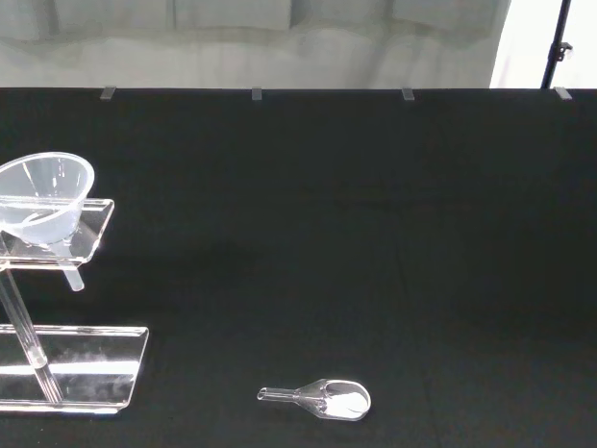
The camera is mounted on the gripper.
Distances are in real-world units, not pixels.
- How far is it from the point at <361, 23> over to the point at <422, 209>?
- around 636mm
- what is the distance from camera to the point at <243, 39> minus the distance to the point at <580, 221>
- around 492mm
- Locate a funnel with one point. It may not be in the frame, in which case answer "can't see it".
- <41, 196>
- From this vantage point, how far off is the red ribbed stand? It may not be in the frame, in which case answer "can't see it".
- can't see it
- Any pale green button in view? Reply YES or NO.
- NO
